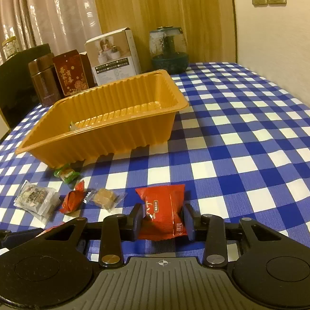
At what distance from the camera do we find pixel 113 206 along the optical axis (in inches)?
7.66

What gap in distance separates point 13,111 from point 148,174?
3.298ft

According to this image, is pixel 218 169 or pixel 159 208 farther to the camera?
pixel 218 169

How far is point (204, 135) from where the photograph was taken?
265mm

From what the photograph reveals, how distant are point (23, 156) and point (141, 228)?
1.190 feet

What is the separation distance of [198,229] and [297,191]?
0.520 feet

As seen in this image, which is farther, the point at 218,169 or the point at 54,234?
the point at 218,169

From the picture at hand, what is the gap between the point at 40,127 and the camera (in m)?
0.291

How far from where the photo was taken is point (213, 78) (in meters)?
0.466

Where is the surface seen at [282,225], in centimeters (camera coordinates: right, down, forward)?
(12.5, 6.8, 13.2)

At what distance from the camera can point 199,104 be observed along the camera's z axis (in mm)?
349

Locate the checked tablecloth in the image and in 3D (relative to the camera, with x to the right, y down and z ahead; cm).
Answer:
(258, 143), at (15.2, -1.9, 23.1)

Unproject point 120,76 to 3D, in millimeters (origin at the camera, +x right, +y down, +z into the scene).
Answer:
(-112, -250, 519)

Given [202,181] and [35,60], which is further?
[35,60]

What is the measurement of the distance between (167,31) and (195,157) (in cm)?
44.4

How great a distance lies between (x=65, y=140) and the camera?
22.9 centimetres

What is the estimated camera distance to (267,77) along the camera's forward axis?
17.30 inches

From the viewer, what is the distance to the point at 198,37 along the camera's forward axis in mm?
558
